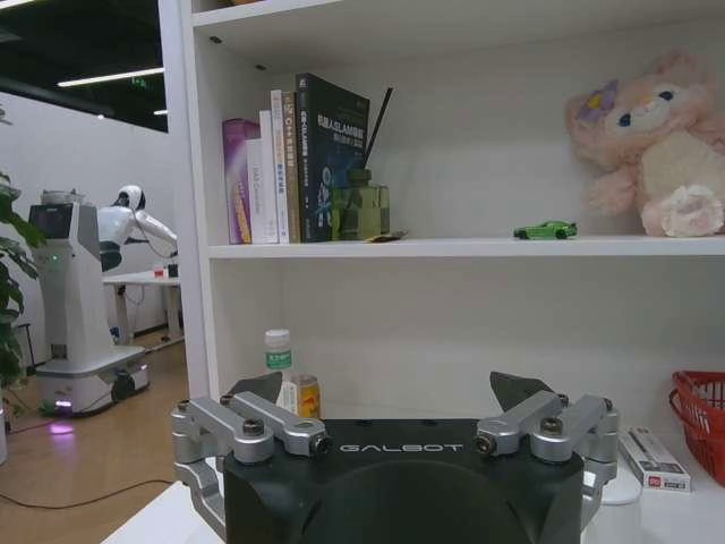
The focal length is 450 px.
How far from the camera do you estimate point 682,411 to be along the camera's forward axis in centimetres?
66.3

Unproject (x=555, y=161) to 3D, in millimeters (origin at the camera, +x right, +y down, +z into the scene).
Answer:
(330, -197, 756)

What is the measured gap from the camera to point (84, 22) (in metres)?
5.791

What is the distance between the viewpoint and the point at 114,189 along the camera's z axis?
172.62 inches

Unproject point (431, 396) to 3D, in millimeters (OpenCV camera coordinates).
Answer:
(135, 236, 877)

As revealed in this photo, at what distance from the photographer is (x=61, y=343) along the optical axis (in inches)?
104.17

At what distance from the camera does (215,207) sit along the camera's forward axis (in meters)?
0.722

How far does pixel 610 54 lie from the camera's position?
2.337ft

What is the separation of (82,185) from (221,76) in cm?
412.1

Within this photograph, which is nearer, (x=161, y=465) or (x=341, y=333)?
(x=341, y=333)

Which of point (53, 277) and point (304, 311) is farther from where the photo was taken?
point (53, 277)

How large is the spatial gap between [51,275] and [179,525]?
258.3 centimetres

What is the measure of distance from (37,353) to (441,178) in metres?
3.956

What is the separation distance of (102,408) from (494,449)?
320.0cm

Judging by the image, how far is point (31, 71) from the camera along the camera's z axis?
251.64 inches

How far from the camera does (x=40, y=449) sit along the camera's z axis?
7.616 ft

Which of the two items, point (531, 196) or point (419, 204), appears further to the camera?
point (419, 204)

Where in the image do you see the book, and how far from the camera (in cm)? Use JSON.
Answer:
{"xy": [332, 152], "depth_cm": 74.5}
